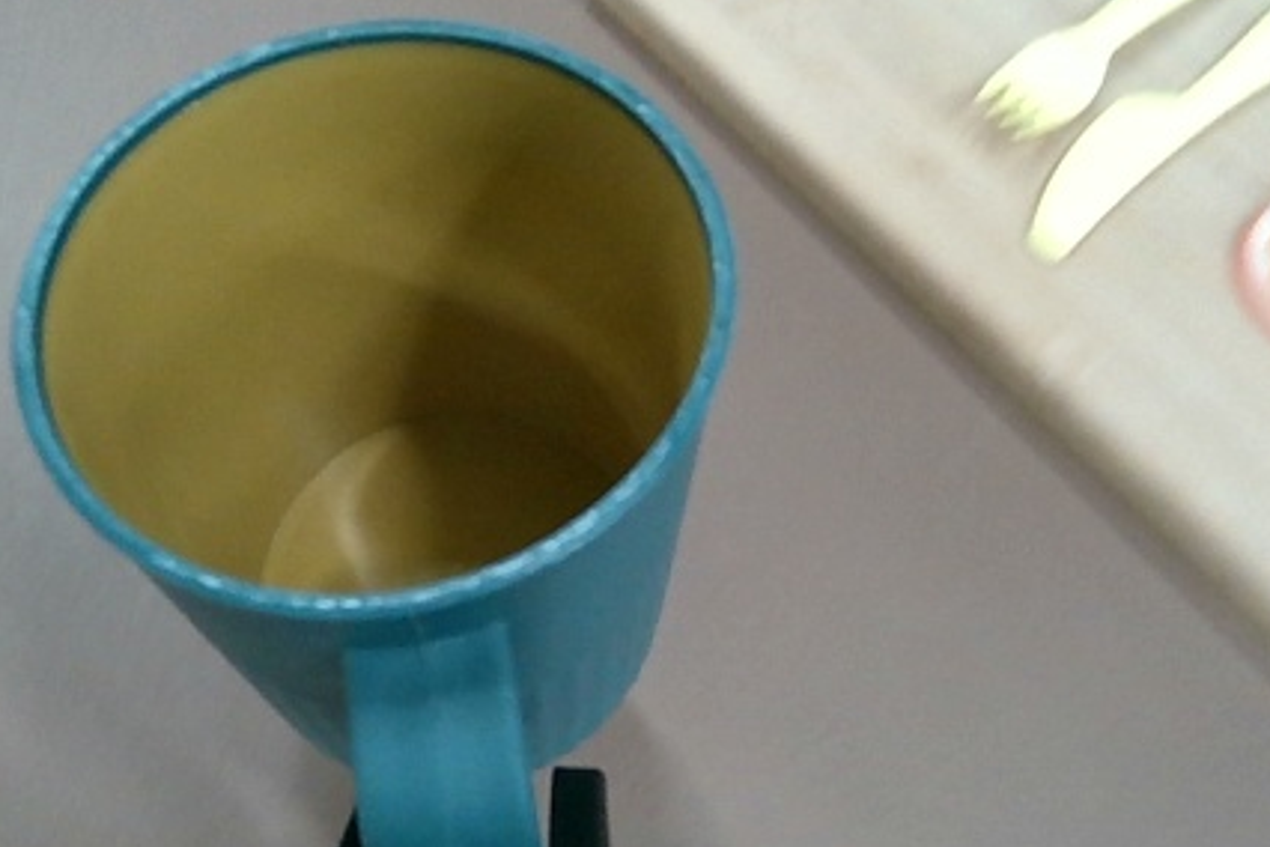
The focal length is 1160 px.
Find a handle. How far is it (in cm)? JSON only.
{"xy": [442, 762], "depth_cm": 11.6}
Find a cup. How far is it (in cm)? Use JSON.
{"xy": [383, 344], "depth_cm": 20.1}
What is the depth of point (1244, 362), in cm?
31.0
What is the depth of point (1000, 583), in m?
0.29
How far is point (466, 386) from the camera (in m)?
0.21
